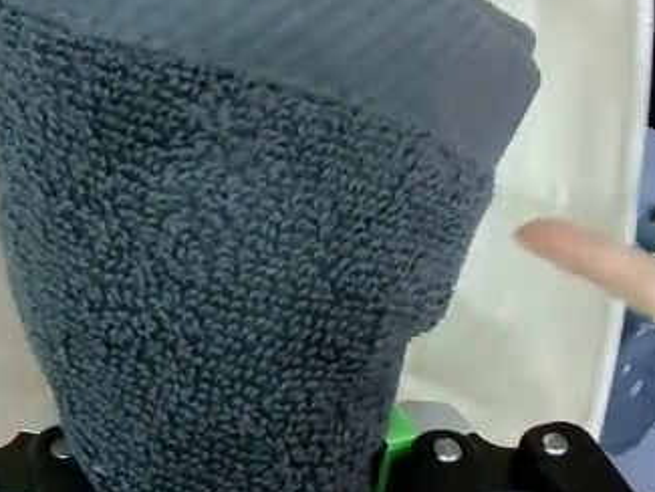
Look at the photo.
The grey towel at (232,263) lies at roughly 9.0 cm from the camera.
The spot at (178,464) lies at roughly 10.0 cm from the camera.
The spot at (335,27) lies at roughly 8.3 cm from the camera.
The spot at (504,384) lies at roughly 35.7 cm from the camera.
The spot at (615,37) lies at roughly 28.0 cm from the camera.
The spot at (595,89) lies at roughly 29.9 cm from the camera.
